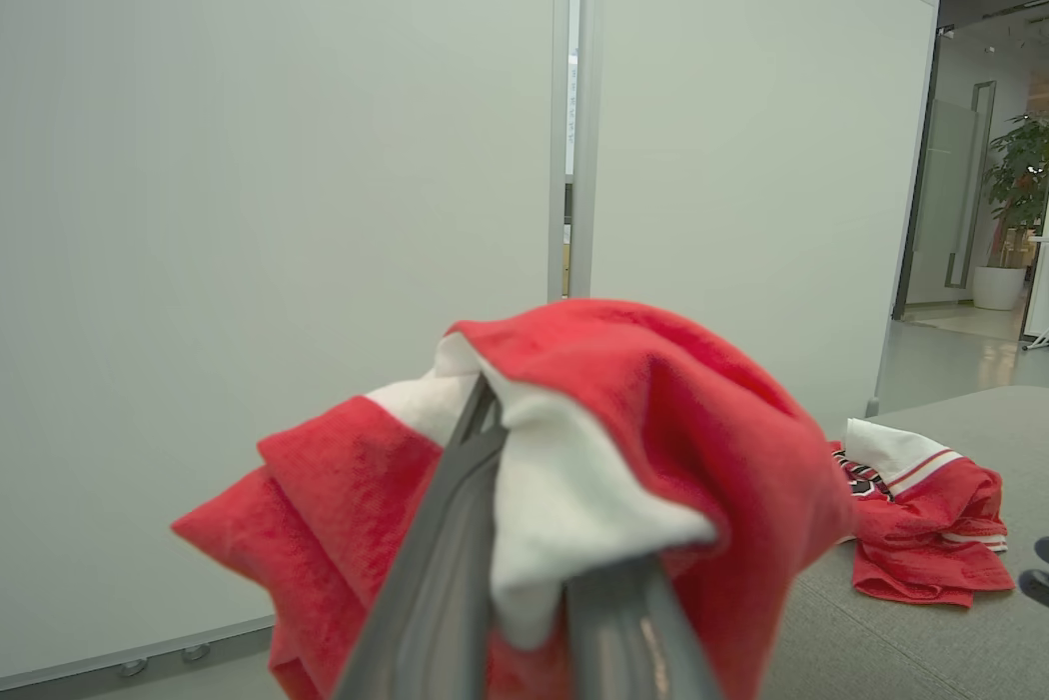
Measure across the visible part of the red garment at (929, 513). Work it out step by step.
Actual size ~ 14.6 cm
Edge pixels: (925, 438), (935, 603)
Size in pixels = sqrt((935 - 925)**2 + (603 - 438)**2) = 165 px
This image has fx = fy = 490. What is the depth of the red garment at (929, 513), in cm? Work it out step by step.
Depth = focal length * actual size / size in pixels = 490 * 14.6 / 165 = 43.4 cm
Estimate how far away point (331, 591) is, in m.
0.097
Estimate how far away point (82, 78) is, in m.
0.520
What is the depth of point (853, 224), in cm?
112.0
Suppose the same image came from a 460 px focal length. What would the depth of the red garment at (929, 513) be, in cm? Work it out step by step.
Depth = focal length * actual size / size in pixels = 460 * 14.6 / 165 = 40.7 cm
